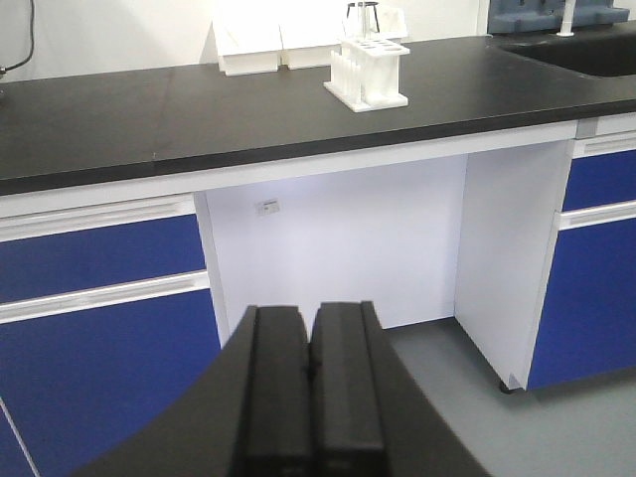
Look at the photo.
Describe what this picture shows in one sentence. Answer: A dark gripper points toward a lab-style bench with a black countertop, blue cabinet fronts, an open white knee space underneath, and a white rack-like object on top.
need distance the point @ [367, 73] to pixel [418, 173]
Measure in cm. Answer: 43.9
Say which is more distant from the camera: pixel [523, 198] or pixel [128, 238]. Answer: pixel [523, 198]
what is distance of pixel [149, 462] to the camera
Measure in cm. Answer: 6.3
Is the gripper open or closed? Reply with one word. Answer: Closed
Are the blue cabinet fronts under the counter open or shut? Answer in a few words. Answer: They are shut.
